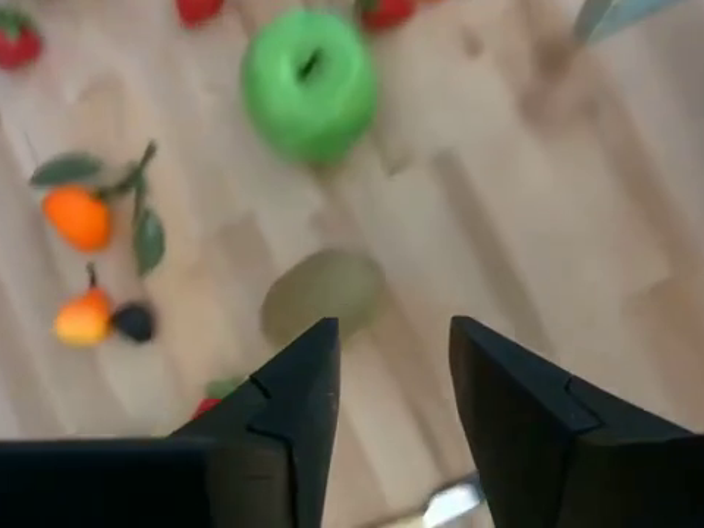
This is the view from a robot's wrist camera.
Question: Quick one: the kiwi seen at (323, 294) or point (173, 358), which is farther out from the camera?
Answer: Point (173, 358).

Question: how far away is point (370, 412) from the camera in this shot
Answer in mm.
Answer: The camera is 292 mm from point (370, 412).

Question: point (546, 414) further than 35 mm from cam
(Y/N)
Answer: Y

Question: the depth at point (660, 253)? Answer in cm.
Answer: 27.7 cm from the camera.

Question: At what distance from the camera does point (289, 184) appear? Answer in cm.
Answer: Somewhere near 30.4 cm.

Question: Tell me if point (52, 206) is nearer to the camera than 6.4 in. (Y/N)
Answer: N

